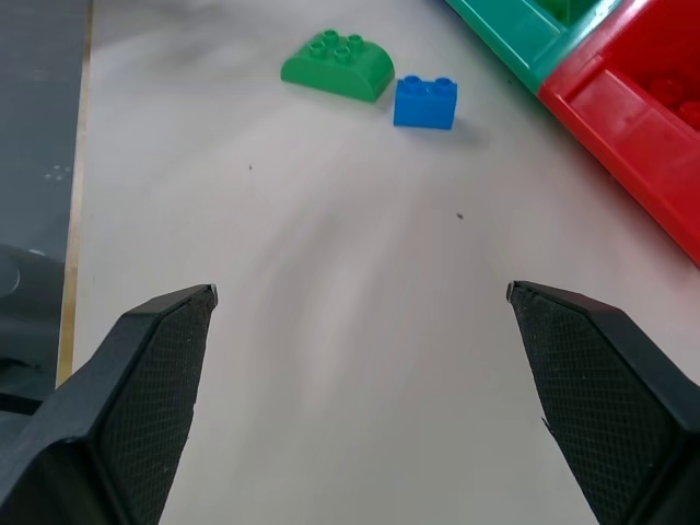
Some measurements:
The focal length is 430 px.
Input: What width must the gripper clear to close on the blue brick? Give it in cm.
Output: 3.1 centimetres.
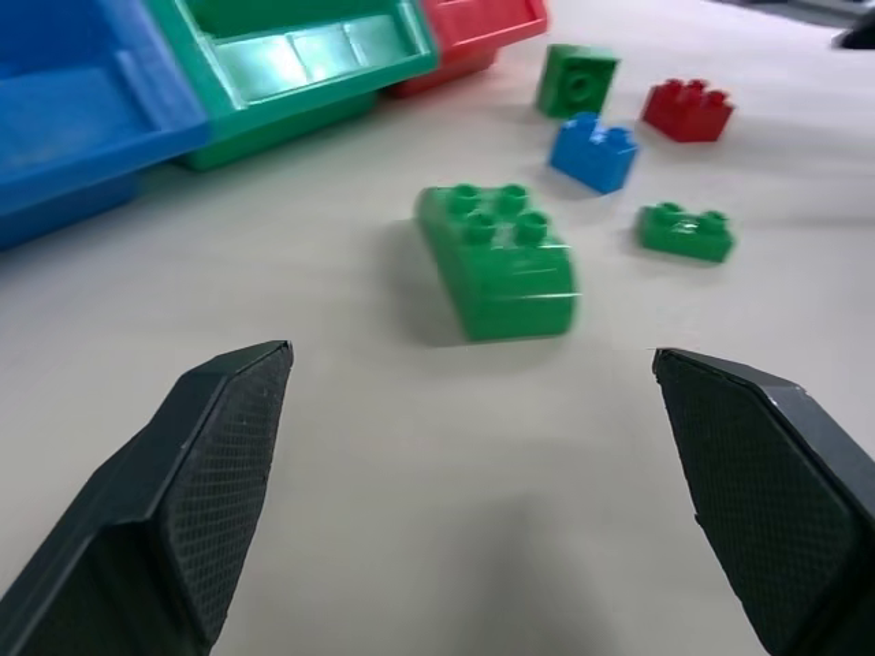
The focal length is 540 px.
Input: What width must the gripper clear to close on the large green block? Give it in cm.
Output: 3.5 centimetres.
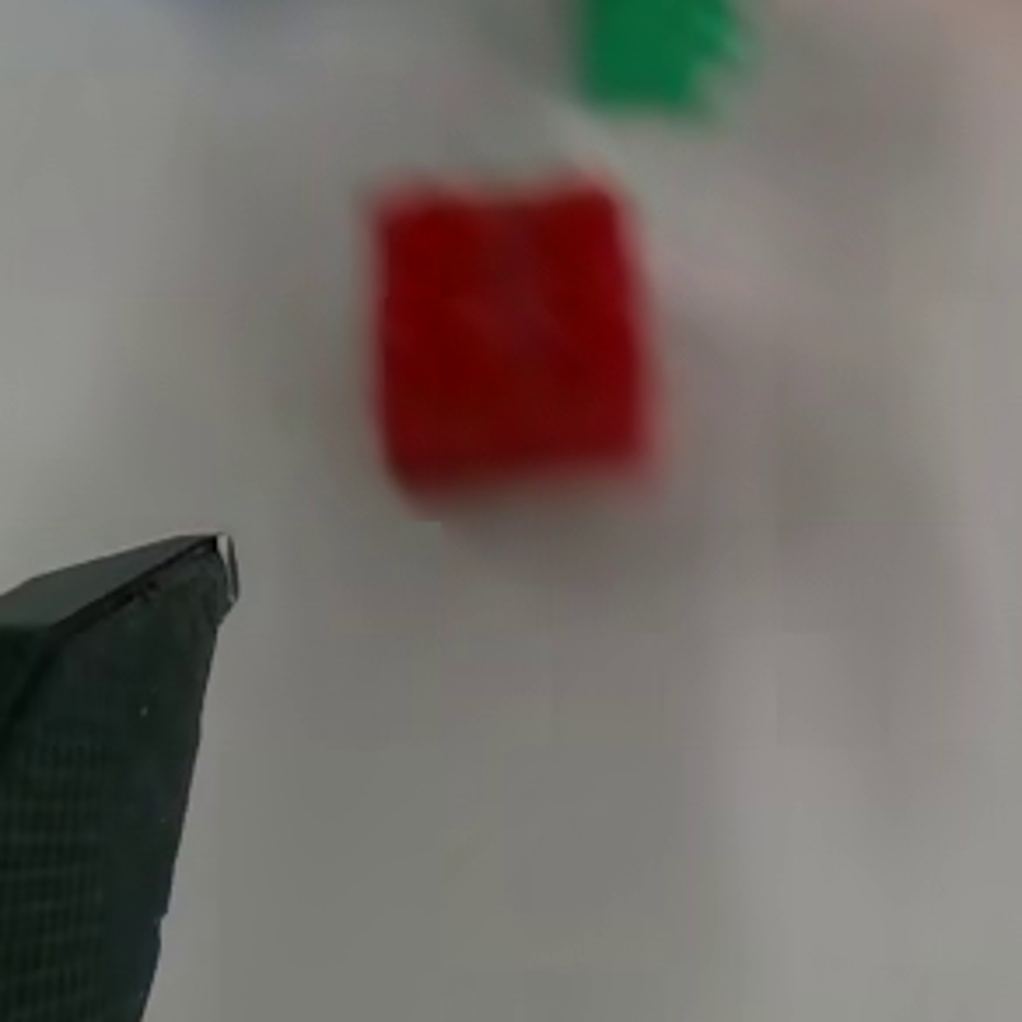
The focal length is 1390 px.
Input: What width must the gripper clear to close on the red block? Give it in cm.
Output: 3.4 centimetres.
